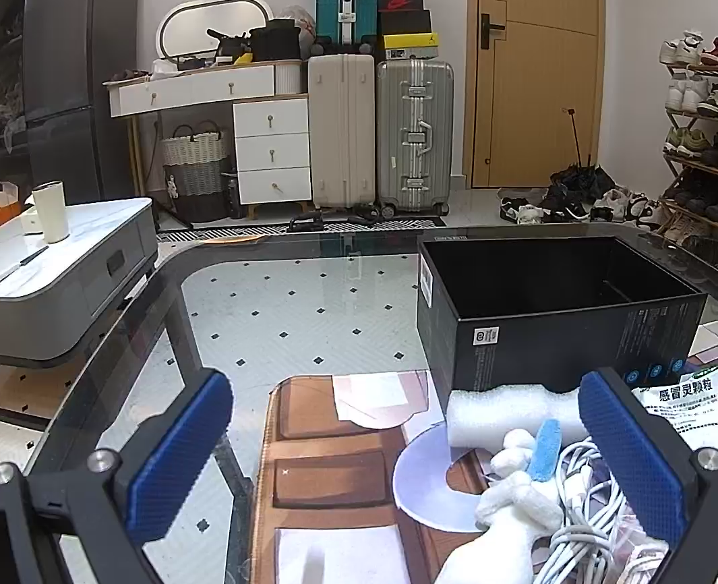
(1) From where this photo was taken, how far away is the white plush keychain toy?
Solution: 6 inches.
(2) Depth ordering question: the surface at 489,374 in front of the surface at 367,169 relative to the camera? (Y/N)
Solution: Y.
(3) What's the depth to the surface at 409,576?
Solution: 6 inches.
